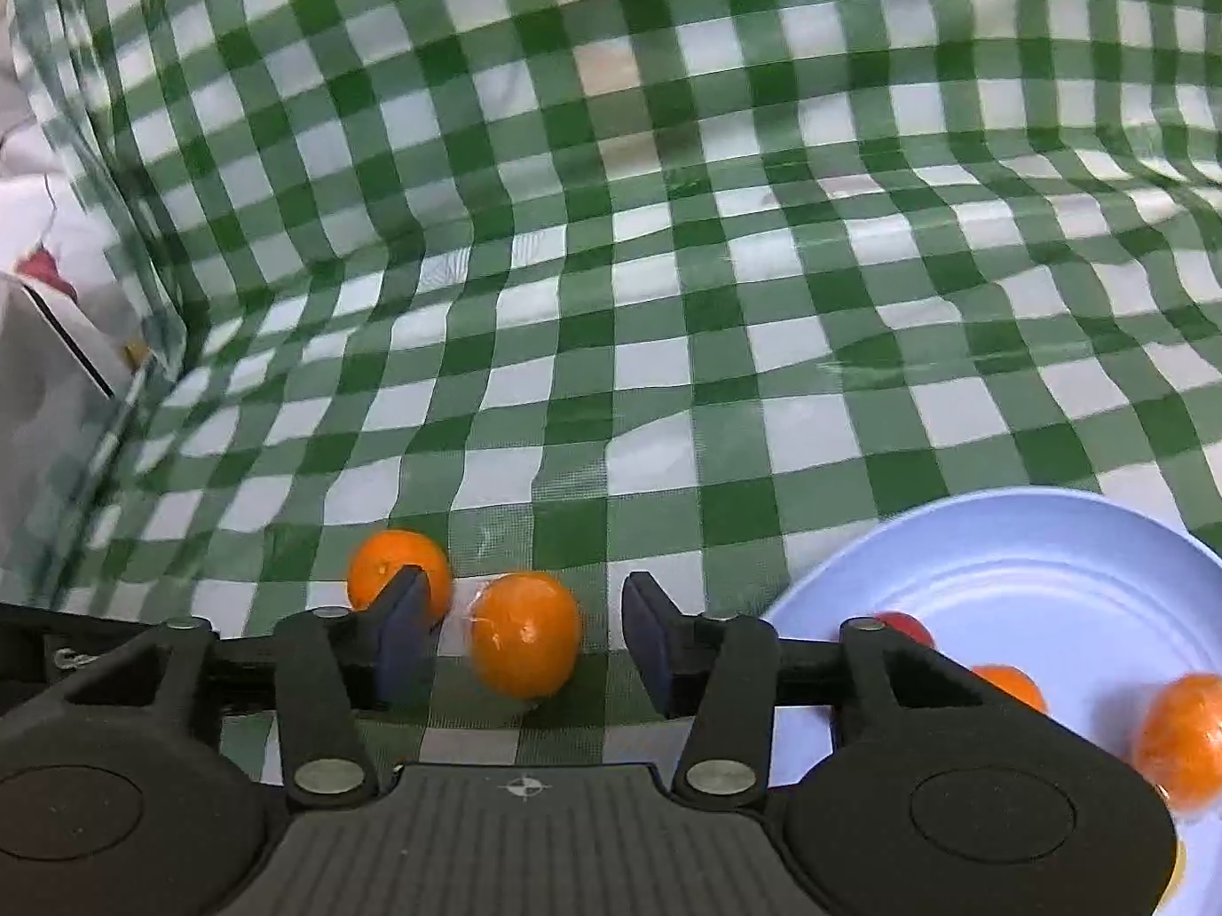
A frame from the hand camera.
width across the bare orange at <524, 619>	34 millimeters.
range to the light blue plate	147 millimeters.
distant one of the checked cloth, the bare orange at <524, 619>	The checked cloth.
